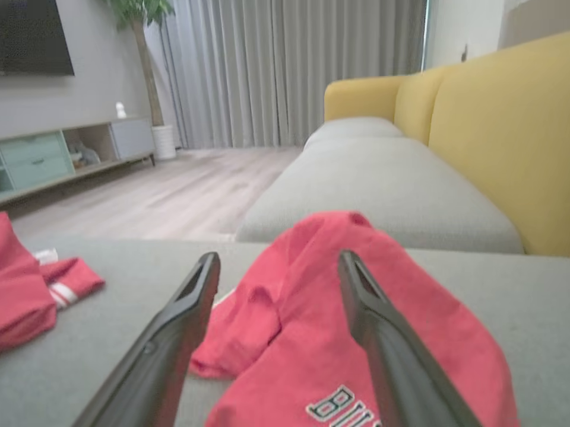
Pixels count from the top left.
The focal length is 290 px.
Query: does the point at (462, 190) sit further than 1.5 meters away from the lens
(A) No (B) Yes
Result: (A)
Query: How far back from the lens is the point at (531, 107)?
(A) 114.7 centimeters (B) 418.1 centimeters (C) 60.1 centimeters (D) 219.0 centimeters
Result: (C)
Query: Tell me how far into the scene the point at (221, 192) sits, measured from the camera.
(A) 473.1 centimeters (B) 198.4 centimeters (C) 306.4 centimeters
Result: (B)
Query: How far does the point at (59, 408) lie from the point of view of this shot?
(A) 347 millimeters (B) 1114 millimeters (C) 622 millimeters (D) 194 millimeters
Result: (D)
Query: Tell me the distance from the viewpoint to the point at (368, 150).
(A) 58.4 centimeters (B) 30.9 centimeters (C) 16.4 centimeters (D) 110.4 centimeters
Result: (D)
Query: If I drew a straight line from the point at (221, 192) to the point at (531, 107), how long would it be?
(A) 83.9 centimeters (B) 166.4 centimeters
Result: (B)
